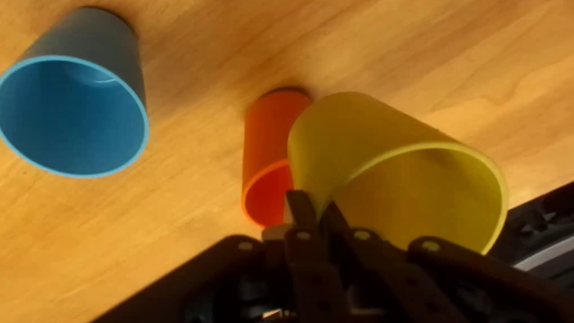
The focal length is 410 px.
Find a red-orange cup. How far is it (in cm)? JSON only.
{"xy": [268, 129], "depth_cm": 26.1}
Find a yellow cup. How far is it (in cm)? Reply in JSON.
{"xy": [348, 129], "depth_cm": 16.9}
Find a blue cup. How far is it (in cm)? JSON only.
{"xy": [112, 38], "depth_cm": 22.8}
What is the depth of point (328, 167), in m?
0.158
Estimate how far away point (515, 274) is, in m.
0.108
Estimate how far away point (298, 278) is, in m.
0.098
